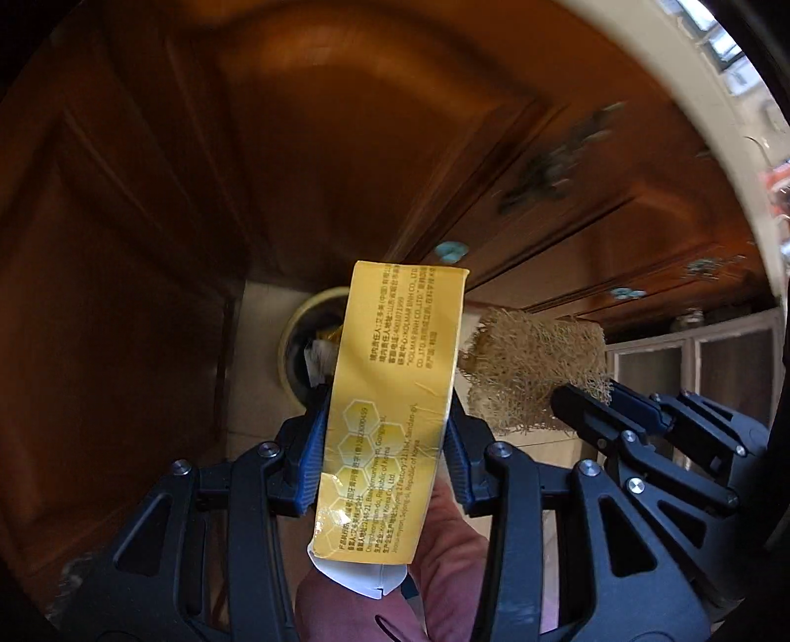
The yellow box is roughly 0.040 metres across.
